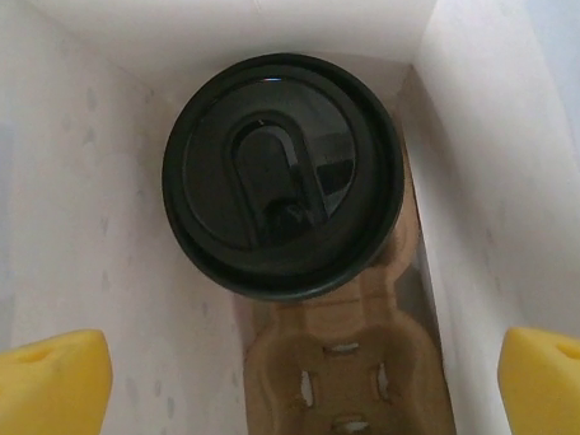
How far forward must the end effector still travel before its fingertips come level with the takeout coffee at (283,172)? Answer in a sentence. Ignoring sideways offset, the takeout coffee at (283,172) is ahead of the fingertips along the gripper's axis by 3.1 in.
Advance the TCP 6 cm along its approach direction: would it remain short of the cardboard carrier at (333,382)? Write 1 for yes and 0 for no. 1
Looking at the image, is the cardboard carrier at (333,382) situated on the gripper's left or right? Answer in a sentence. From the hand's current position, the cardboard carrier at (333,382) is to the right.
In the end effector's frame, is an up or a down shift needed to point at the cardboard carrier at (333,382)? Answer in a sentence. To aim directly at the cardboard carrier at (333,382), the end effector must shift, in its own frame, down.
